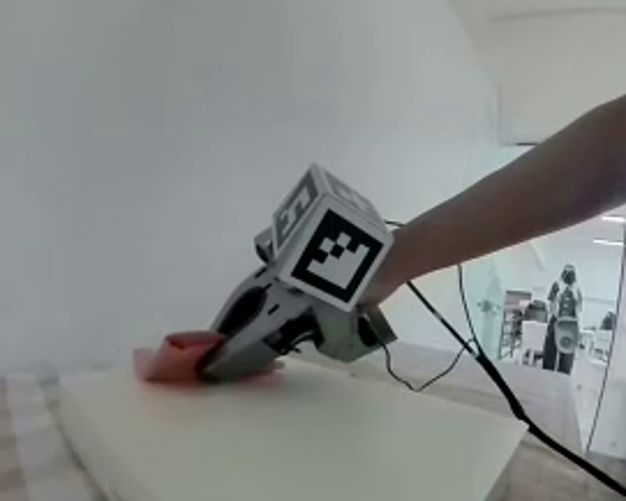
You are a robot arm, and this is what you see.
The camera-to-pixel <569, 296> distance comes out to 2.30 meters.
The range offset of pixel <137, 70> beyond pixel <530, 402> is 0.13 meters.
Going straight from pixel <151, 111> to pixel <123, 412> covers 0.56 meters.
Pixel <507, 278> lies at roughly 2.64 meters from the camera.
